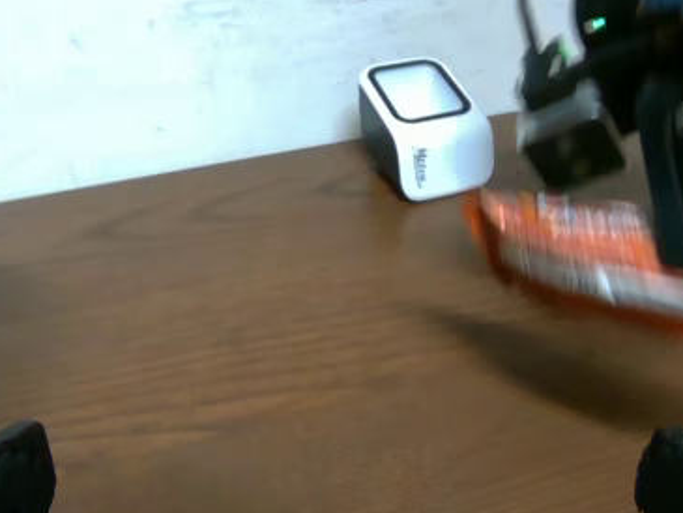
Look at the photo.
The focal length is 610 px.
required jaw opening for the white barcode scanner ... 11 centimeters
